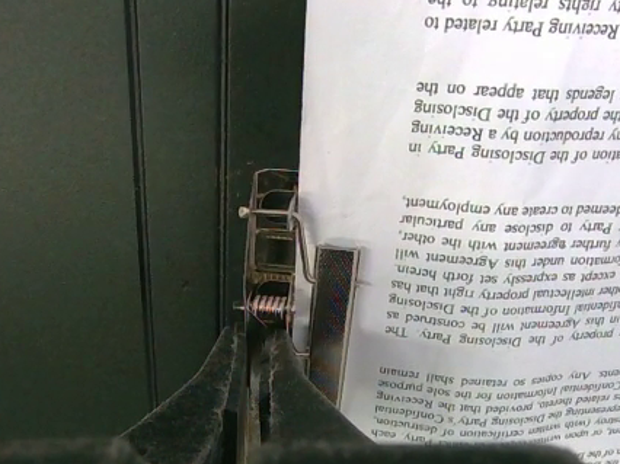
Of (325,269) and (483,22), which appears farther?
(325,269)

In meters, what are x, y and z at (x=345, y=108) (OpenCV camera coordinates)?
(0.008, -0.028, 0.134)

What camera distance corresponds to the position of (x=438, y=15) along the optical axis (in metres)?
0.125

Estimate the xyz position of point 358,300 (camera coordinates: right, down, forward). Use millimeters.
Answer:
(13, 18, 149)

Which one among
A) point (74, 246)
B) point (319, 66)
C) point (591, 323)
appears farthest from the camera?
point (74, 246)

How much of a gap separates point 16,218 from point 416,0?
13.4 centimetres

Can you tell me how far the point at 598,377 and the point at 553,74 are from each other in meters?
0.087

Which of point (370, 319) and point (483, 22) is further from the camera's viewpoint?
point (370, 319)

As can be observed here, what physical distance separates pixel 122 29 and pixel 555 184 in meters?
0.119

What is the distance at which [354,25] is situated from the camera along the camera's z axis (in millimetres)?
128

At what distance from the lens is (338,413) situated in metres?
0.087

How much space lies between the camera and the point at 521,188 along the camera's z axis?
0.136 m

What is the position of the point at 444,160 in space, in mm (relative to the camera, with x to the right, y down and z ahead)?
(31, -16, 135)

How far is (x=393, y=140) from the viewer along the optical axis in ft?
0.440

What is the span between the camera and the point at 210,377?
0.104 metres

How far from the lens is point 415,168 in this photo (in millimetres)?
136

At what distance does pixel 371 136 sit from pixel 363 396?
74mm

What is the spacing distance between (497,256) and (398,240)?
2.5 cm

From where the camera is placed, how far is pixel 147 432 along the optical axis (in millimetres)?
78

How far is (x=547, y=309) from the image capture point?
0.501 ft

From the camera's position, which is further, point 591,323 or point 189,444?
point 591,323

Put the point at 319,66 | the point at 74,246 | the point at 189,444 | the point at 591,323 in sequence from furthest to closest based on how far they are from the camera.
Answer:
the point at 74,246 > the point at 591,323 > the point at 319,66 > the point at 189,444
